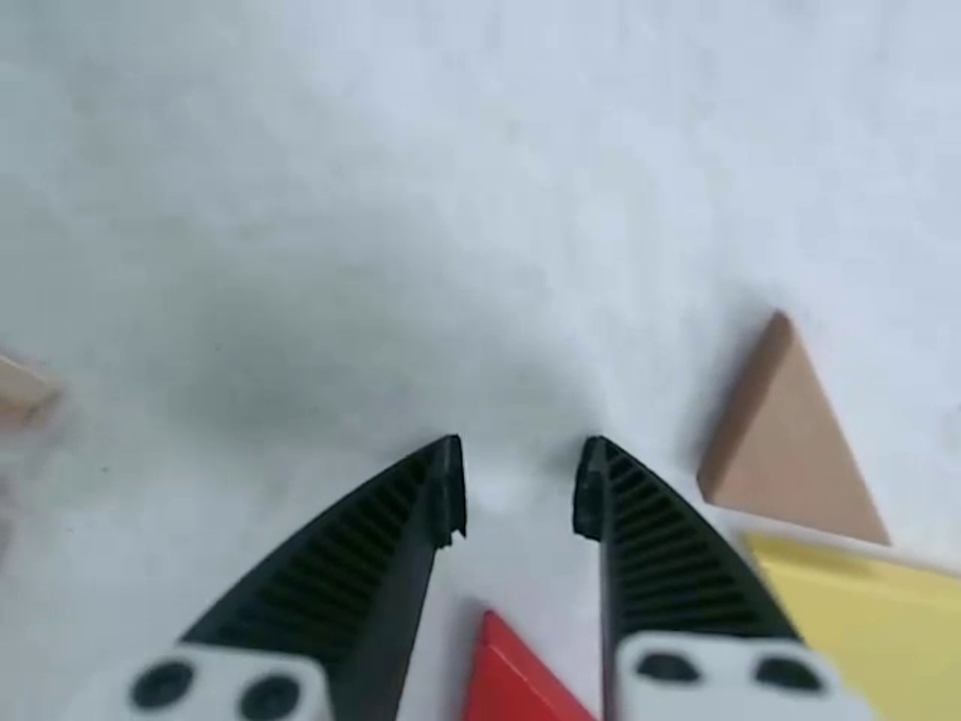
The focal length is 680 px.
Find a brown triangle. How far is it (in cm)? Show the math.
Location: (789, 434)
Opposite edges: (700, 487), (838, 425)
Size in the image = sqrt((838 - 700)^2 + (487 - 425)^2) = 151 px
Real size: about 2.4 cm
Distance = focal length * real size / size in the image = 680 * 2.4 / 151 = 10.8 cm
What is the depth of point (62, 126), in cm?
10.2
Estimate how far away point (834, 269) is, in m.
0.103
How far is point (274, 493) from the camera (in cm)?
13.0
